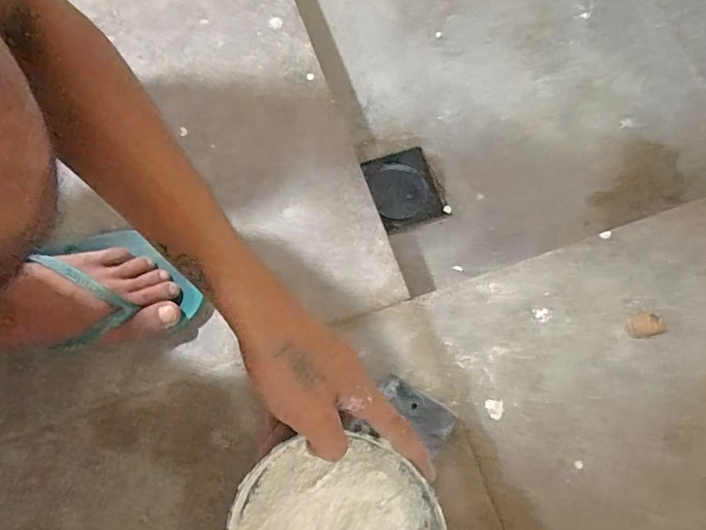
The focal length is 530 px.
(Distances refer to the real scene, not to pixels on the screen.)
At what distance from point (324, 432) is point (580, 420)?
306 millimetres

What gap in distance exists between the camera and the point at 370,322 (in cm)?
53.9

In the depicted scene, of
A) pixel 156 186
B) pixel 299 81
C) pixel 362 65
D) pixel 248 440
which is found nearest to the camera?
pixel 156 186

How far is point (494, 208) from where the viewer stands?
2.210ft

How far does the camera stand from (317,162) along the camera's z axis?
58.1 centimetres

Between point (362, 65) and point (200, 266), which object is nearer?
point (200, 266)

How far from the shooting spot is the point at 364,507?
0.360 meters

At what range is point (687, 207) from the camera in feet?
1.905

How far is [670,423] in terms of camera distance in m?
0.506

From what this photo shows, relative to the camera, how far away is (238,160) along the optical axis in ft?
1.919

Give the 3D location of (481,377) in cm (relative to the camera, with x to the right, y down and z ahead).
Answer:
(12.6, 11.0, 52.3)

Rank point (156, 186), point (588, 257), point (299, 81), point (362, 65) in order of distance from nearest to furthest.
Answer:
point (156, 186)
point (588, 257)
point (299, 81)
point (362, 65)

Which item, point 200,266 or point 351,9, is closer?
point 200,266

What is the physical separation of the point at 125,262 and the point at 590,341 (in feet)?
1.529

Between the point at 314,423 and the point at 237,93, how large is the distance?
16.95 inches

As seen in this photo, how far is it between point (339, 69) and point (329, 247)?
295 millimetres

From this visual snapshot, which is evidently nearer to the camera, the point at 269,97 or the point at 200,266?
the point at 200,266

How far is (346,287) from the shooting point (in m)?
0.546

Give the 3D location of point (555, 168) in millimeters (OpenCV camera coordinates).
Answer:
(263, -125, 693)

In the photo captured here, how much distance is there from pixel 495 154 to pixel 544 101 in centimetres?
10.5

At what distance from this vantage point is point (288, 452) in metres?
0.373

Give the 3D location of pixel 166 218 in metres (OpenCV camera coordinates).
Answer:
(-0.108, -0.027, 0.310)

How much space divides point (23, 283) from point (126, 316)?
0.312ft
